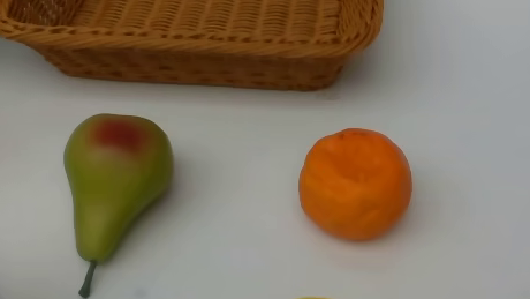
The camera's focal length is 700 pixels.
<question>Does the orange at (355, 186) exceed the width that fits between gripper fingers opened to 4 centimetres? (yes/no)</question>
<answer>yes</answer>
<question>Which way must the pear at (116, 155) move to reach the orange at (355, 186), left or right?</question>
<answer>right</answer>
